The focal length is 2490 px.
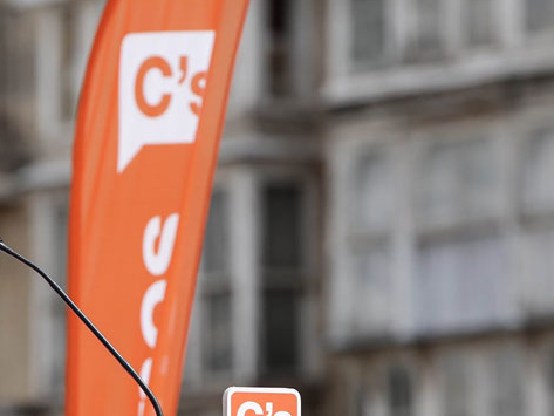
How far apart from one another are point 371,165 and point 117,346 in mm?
15094

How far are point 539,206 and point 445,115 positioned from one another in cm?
134

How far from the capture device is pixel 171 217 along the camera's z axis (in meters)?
8.30

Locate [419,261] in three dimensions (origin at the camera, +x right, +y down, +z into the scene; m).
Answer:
(1.29, 0.49, 22.57)

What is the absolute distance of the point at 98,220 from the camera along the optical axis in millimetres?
8301

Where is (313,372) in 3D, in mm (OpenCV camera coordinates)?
(352, 1587, 24079)

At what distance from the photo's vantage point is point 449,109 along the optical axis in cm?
2245

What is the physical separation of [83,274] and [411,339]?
14.3 m

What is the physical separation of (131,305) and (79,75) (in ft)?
56.1

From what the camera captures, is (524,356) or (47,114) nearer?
(524,356)

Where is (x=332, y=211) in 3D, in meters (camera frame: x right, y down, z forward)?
(0.51, 0.03, 23.24)

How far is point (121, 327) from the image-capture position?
8142 millimetres

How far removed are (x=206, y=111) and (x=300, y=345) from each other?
15.8 m

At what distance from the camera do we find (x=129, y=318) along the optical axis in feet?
26.8

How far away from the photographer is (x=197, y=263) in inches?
328

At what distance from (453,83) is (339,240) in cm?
187

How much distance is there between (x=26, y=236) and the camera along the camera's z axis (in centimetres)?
2554

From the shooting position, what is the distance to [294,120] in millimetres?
24179

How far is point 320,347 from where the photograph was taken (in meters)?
24.1

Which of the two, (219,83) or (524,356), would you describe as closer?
(219,83)

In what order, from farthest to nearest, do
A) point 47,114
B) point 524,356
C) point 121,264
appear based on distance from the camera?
point 47,114 → point 524,356 → point 121,264

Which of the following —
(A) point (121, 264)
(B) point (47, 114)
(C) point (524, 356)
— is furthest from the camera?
(B) point (47, 114)
